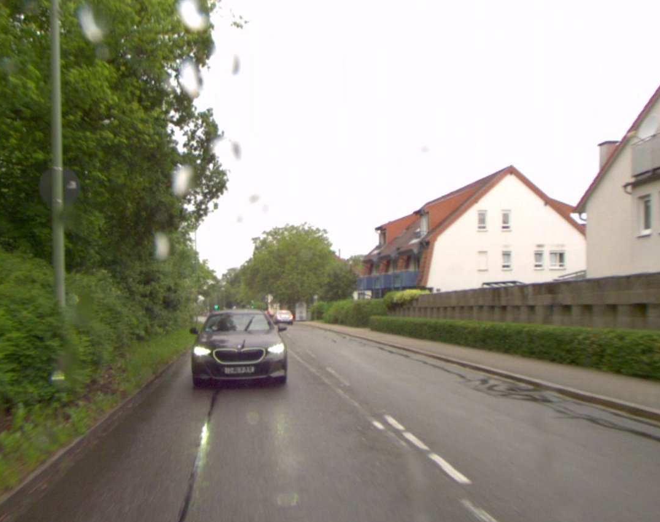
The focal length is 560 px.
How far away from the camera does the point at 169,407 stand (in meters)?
8.90

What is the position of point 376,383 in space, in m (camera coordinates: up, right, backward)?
(-2.55, 0.87, -11.70)

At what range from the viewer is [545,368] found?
46.8 feet

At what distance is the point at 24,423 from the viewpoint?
6431 mm

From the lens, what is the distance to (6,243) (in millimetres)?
11370

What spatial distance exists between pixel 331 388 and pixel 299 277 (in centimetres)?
6499

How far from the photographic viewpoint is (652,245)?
20885 millimetres

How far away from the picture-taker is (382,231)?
5385cm

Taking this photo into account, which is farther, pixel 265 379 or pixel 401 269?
pixel 401 269

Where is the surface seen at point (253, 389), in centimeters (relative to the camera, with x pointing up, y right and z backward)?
(-257, -160, -1091)

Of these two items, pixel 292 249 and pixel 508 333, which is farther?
pixel 292 249

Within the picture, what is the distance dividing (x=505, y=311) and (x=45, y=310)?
51.7 feet

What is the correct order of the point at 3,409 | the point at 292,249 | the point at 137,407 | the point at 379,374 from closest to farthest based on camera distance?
the point at 3,409 → the point at 137,407 → the point at 379,374 → the point at 292,249

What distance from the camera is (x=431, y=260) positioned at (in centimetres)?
4076

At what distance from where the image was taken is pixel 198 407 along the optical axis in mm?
9061

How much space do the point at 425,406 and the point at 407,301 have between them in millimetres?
21893

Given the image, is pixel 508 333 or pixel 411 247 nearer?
pixel 508 333

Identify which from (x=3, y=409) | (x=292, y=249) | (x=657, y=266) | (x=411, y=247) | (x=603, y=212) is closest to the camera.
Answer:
(x=3, y=409)

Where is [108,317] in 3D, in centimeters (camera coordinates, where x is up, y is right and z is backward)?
(-117, -463, -1098)

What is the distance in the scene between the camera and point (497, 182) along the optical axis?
138 feet

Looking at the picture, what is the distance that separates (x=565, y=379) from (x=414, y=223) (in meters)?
40.2

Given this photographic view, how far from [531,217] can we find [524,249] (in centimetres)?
228

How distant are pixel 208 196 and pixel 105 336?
10.5m
